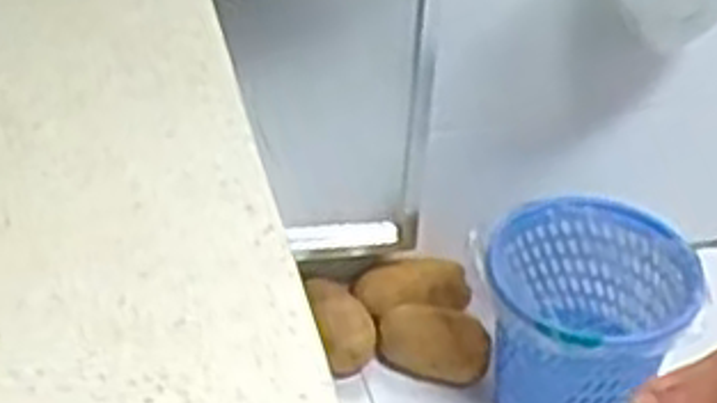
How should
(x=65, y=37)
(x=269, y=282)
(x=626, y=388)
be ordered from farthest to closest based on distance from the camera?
(x=626, y=388)
(x=65, y=37)
(x=269, y=282)

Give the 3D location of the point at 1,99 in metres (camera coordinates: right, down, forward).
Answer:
(-0.193, -0.055, 0.719)

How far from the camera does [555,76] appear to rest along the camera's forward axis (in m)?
1.58

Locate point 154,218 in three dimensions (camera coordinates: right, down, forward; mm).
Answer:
(-101, 9, 658)

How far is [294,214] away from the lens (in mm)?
1523

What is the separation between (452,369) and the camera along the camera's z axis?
1.56 m

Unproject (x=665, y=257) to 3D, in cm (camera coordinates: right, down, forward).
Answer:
(34.7, 6.4, 146.0)

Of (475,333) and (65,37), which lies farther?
(475,333)

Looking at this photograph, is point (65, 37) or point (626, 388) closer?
point (65, 37)

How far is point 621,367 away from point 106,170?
835 millimetres

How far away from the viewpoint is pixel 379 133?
4.997 ft

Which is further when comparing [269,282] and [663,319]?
[663,319]

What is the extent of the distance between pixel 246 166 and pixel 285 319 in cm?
10.9

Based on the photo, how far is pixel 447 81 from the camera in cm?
149.2

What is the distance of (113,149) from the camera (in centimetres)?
70.0

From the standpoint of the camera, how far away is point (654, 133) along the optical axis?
1679 mm

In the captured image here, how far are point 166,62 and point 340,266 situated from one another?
85.6 cm

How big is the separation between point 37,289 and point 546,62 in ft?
3.44

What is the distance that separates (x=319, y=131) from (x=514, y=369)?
1.137 feet

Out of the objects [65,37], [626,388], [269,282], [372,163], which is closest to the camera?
[269,282]

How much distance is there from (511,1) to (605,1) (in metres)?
0.15

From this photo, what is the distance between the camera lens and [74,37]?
0.77 m

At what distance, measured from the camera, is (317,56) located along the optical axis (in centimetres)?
144.0
